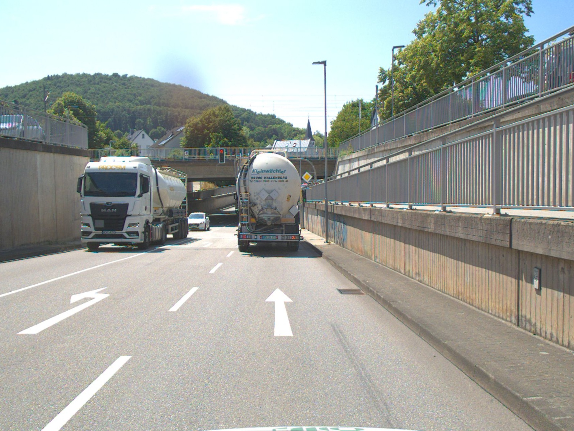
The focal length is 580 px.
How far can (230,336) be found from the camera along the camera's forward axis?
287 inches

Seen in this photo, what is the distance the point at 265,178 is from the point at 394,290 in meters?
11.6

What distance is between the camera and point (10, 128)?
71.0ft

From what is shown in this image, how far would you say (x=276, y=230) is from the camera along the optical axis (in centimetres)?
2210

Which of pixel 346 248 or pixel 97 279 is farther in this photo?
pixel 346 248

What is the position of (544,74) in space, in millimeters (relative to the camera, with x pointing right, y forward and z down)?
(6271, 14098, -3276)

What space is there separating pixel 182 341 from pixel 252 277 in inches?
279

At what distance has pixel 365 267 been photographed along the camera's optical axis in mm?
15230

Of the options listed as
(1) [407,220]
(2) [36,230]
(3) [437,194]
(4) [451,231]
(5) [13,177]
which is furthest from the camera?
(2) [36,230]

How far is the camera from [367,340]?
7156 mm

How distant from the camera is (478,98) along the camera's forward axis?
18.6 meters

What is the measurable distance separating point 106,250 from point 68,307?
50.9 ft

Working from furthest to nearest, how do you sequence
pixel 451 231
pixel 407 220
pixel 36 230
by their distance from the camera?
1. pixel 36 230
2. pixel 407 220
3. pixel 451 231

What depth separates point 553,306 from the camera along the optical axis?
631 centimetres

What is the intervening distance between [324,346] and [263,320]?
1.74 m

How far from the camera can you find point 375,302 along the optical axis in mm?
10156

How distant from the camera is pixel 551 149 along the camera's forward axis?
21.2 ft

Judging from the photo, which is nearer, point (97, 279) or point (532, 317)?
point (532, 317)

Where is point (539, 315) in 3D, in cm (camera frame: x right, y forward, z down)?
(288, 662, 108)

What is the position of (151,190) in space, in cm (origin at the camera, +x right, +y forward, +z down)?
(-604, 2585, -104)

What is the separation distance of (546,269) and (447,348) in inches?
54.3

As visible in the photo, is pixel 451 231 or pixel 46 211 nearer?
pixel 451 231

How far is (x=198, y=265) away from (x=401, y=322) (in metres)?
9.82
